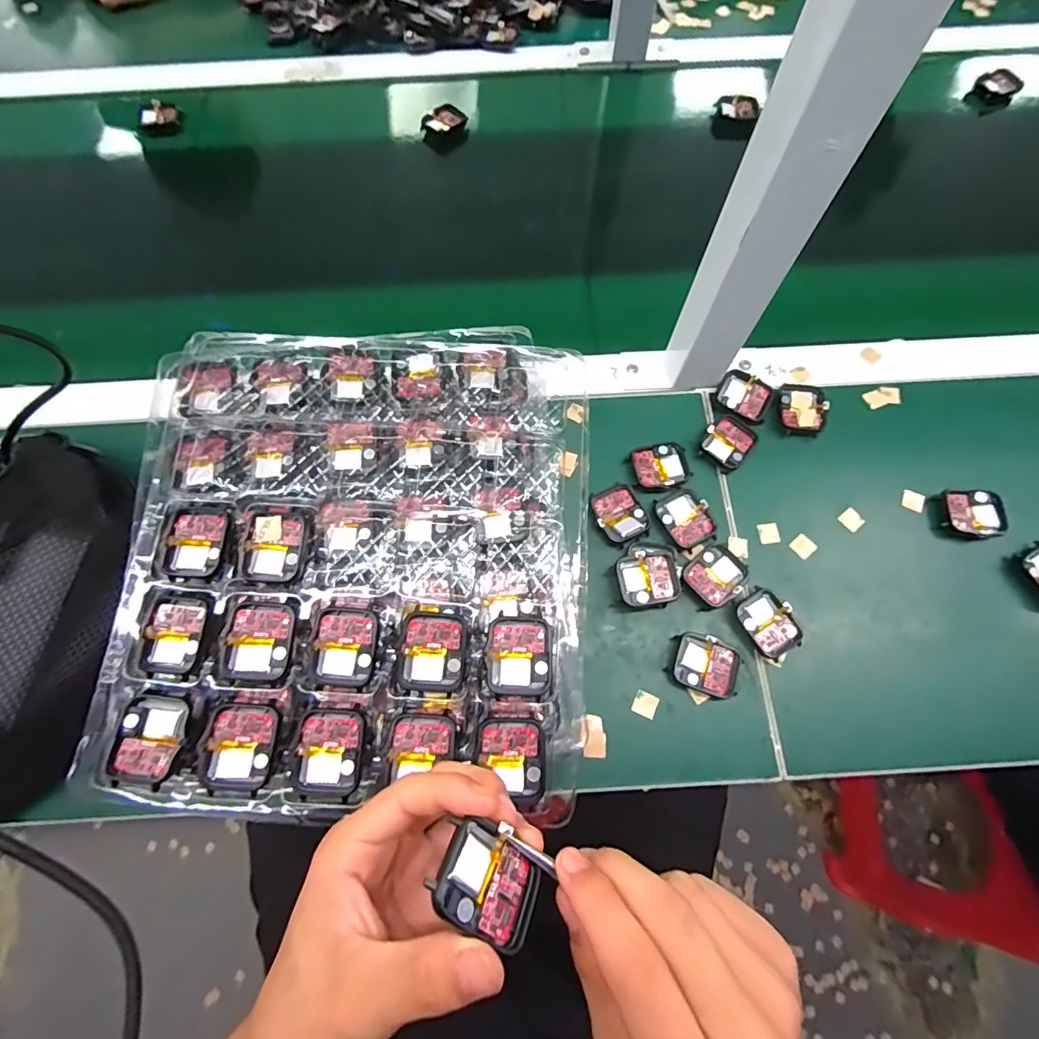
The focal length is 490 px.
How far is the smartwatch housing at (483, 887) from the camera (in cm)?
19.6
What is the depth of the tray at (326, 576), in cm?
31.0
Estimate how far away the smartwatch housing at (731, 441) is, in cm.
40.1
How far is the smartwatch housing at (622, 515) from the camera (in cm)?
37.9
